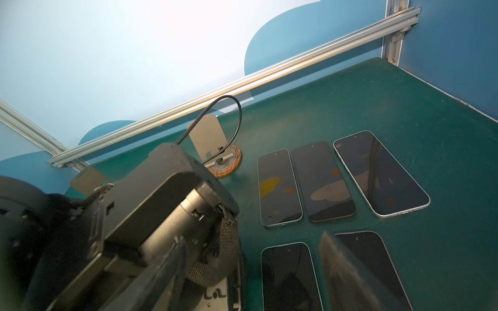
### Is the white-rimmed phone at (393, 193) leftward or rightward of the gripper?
right

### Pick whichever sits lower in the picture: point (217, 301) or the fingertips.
point (217, 301)

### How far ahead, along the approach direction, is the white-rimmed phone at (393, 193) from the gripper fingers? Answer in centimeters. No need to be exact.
13

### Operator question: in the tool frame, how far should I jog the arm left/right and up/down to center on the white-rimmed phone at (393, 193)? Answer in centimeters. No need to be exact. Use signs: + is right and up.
(21, -9)

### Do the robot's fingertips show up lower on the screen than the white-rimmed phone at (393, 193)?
yes

